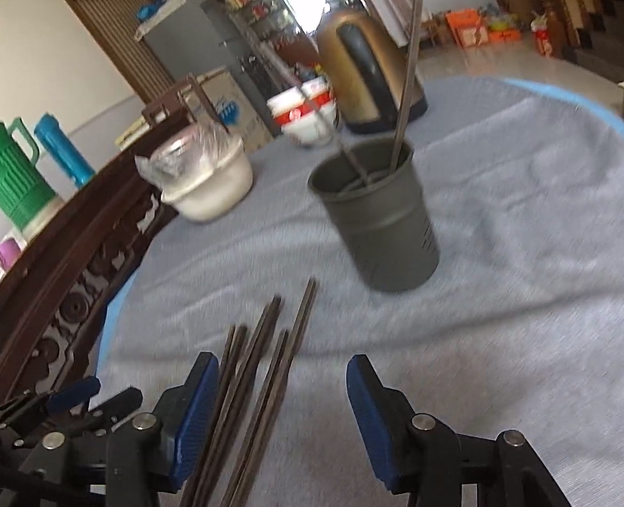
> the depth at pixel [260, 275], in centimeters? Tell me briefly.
Pixel [260, 275] sits 35.8 cm from the camera.
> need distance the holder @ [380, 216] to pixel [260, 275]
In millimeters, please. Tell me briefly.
From the holder @ [380, 216] to pixel [260, 275] it is 190 mm.
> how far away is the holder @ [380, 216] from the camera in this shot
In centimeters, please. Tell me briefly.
The camera sees the holder @ [380, 216] at a depth of 20.5 cm.
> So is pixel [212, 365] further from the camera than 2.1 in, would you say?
yes
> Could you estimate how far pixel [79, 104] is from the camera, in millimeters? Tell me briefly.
From where the picture was taken, pixel [79, 104] is about 1543 mm away.
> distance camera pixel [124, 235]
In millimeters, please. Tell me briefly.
Pixel [124, 235] lies at roughly 601 mm from the camera.
